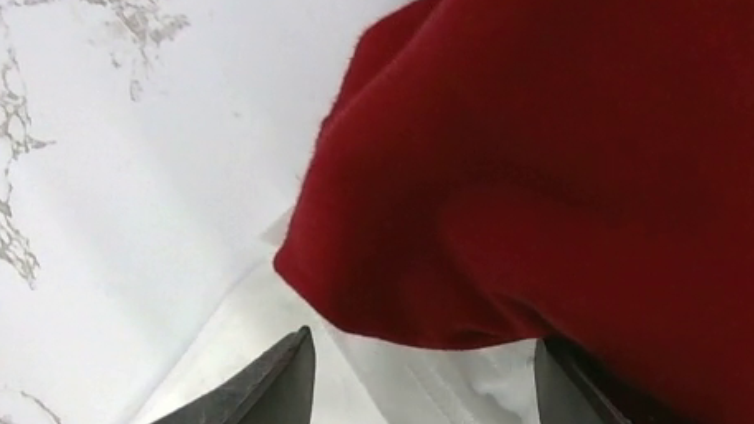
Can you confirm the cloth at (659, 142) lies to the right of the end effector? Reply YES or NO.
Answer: YES.
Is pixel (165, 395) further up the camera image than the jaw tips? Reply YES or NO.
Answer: NO.
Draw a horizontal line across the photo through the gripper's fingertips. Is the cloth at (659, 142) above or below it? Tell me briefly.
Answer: The cloth at (659, 142) appears above the gripper's fingertips in the photo.
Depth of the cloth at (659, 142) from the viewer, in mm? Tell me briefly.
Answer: About 107 mm.
